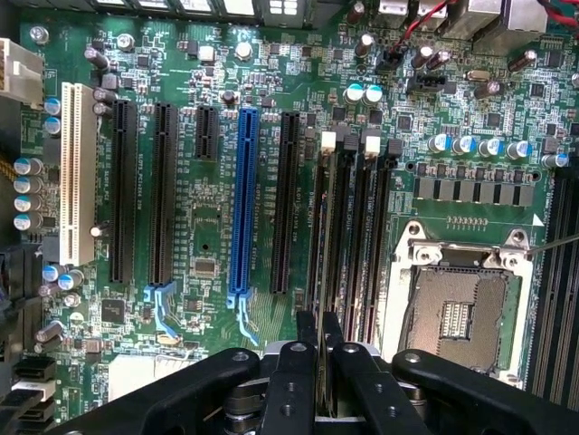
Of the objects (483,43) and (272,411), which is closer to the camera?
(272,411)

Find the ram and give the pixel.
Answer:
(319, 362)

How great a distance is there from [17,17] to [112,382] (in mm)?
189

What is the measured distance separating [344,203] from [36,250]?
0.157 meters

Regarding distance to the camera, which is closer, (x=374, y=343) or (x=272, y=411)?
(x=272, y=411)

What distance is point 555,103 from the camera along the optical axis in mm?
181

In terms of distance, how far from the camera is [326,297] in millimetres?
187

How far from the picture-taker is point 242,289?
178 mm

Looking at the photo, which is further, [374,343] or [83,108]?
[374,343]

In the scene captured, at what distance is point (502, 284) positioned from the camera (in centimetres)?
18.7

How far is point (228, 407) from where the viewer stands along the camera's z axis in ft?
0.321

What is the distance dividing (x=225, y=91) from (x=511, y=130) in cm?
14.7

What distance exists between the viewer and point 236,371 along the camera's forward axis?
0.097 metres

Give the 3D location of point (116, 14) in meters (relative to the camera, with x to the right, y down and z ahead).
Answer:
(-0.086, -0.103, 0.174)

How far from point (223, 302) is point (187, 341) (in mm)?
29

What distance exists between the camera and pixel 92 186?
0.177 meters

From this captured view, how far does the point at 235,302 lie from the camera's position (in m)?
0.177

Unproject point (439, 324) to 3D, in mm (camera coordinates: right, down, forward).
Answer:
(80, 55, 189)
